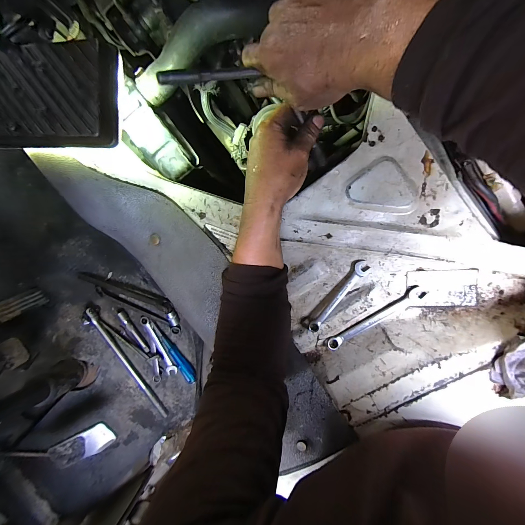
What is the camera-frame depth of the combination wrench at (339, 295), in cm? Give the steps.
Edges: (365, 261), (307, 328)
True size across the line of sight: about 13.4 cm
Size in the image = sqrt((365 - 307)^2 + (328 - 261)^2) = 89 px
Focal length: about 270 px
Distance = focal length * true size / size in the image = 270 * 13.4 / 89 = 40.7 cm
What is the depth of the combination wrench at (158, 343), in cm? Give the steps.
Edges: (141, 317), (171, 374)
True size across the line of sight: about 17.2 cm
Size in the image = sqrt((171 - 141)^2 + (374 - 317)^2) = 64 px
Distance = focal length * true size / size in the image = 270 * 17.2 / 64 = 72.6 cm
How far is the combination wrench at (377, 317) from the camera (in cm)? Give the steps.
Edges: (325, 346), (418, 287)
True size across the line of sight: about 16.6 cm
Size in the image = sqrt((418 - 325)^2 + (346 - 287)^2) = 110 px
Distance = focal length * true size / size in the image = 270 * 16.6 / 110 = 40.7 cm
